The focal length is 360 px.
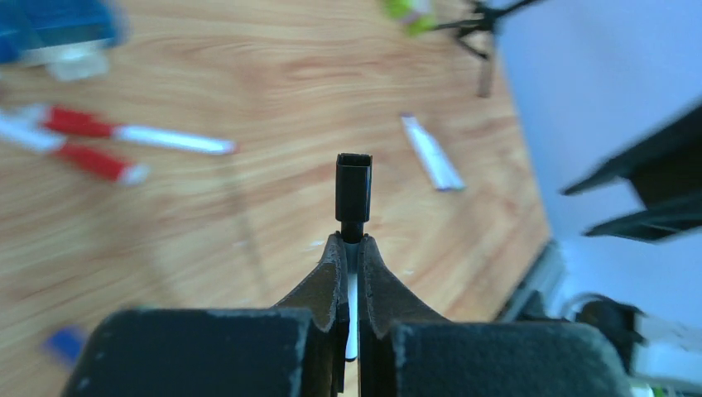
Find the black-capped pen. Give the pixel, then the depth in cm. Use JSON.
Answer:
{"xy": [353, 188], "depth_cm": 12.7}

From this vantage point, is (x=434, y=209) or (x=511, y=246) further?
(x=511, y=246)

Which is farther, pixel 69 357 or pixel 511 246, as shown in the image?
pixel 511 246

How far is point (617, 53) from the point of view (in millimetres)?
635

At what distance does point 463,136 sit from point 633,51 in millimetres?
377

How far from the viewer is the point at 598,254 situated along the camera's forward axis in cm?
74.4

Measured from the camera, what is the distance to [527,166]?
720 mm

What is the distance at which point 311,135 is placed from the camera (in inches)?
12.59

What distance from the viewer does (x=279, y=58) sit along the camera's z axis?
1.012 feet

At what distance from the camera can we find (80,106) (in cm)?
19.9

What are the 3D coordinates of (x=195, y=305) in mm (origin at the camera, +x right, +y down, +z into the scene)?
(-102, 66, 225)

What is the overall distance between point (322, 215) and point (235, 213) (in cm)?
8.1

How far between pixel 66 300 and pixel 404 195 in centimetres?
30.6

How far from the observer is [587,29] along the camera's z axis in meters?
0.653

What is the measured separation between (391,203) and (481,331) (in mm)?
353

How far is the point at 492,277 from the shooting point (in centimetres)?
52.7

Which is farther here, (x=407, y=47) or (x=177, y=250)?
(x=407, y=47)

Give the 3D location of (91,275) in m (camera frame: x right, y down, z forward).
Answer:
(-0.143, 0.039, 0.190)
